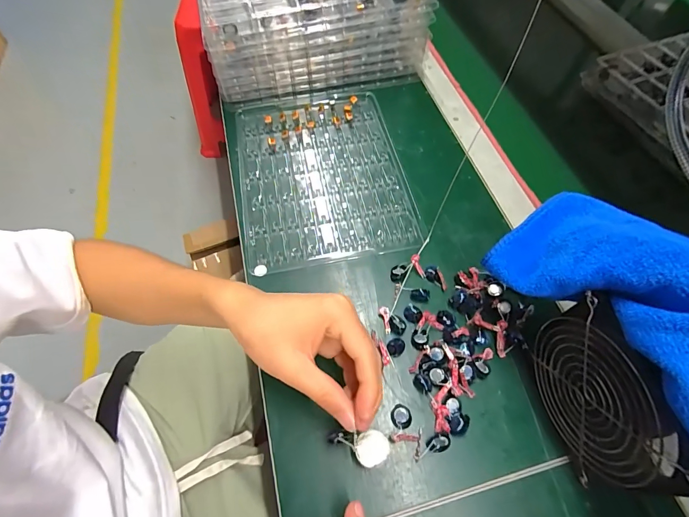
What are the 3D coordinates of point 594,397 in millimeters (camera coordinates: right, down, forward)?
(178, 99, 255)

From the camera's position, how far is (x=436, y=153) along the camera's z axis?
0.471m

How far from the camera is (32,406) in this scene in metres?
0.287

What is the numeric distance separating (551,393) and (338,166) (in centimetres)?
32.8

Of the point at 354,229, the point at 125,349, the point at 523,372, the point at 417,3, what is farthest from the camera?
the point at 125,349

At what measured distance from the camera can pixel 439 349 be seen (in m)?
0.332

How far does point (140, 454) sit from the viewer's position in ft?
1.408

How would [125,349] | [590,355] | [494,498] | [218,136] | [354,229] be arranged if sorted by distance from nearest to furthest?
1. [590,355]
2. [494,498]
3. [354,229]
4. [125,349]
5. [218,136]

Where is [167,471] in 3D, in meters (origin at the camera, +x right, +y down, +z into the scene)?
(-0.215, 0.258, 0.435)

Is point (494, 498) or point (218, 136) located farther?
point (218, 136)

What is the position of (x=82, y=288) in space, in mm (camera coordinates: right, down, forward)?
(-252, 29, 344)

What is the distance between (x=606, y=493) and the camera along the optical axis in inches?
11.03

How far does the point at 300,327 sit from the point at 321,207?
19.3 cm

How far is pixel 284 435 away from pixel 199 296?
0.140 metres

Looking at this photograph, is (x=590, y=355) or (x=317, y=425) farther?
(x=317, y=425)

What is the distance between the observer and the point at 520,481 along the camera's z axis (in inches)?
11.22

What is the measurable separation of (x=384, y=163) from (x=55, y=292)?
14.40 inches

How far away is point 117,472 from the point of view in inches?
15.46

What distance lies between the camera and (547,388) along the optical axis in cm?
30.7

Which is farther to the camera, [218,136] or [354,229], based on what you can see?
[218,136]

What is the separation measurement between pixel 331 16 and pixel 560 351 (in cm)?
45.0

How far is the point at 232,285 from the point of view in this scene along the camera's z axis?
298mm

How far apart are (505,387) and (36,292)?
1.340 ft
